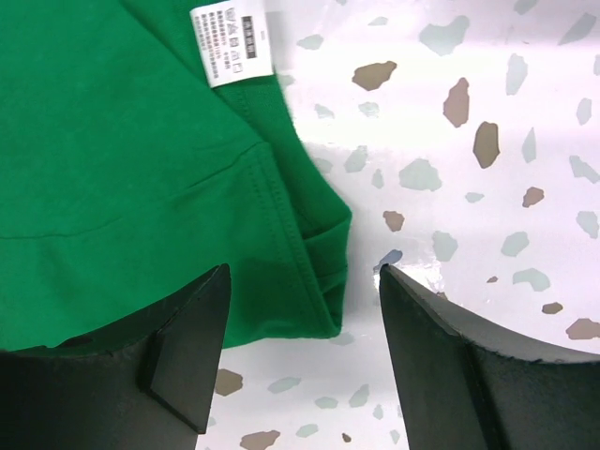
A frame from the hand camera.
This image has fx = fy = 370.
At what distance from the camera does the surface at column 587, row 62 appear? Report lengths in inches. 6.4 inches
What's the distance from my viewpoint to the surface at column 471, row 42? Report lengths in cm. 15.9 centimetres
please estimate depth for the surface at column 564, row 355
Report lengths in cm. 6.0 centimetres
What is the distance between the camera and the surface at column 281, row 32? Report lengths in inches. 6.1 inches
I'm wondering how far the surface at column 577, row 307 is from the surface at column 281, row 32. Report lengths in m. 0.192 metres
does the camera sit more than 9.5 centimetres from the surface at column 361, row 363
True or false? true
